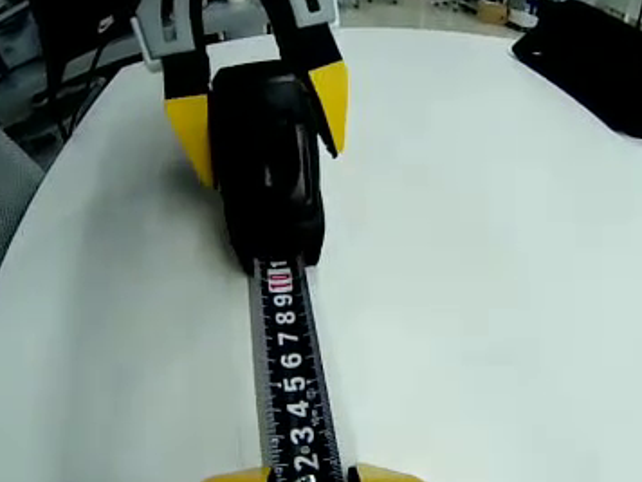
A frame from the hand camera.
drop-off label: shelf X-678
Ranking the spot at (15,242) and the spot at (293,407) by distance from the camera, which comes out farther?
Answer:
The spot at (15,242), by depth.
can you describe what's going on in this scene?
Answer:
a gripper with yellow and black fingers is holding a black tape measure over a white table, with its black tape pulled out toward the camera. yellow tips at the bottom edge are at the near end of the tape. there's a dark item at the right side of the table and a cluttered room behind it.
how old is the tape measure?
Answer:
i can't tell how old it is from this photo.
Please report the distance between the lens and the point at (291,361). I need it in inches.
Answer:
Looks like 5.6 inches.
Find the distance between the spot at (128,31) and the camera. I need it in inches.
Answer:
Close to 33.8 inches.
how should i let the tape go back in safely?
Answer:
keep hold of the end and guide it back in slowly so it doesn't snap or whip around.
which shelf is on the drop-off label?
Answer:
the label says shelf X-678.
